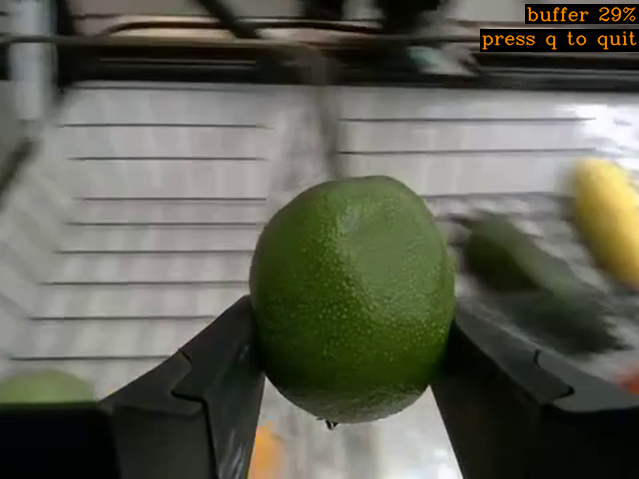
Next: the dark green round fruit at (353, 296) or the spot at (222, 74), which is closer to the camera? The dark green round fruit at (353, 296)
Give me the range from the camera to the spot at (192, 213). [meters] 0.347 m
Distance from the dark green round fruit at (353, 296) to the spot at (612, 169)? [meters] 0.376 m
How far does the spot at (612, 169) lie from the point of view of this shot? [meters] 0.363 m
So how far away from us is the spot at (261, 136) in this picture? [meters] 0.418 m
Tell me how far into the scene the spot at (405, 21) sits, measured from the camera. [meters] 0.461 m
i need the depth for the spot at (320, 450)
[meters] 0.237 m
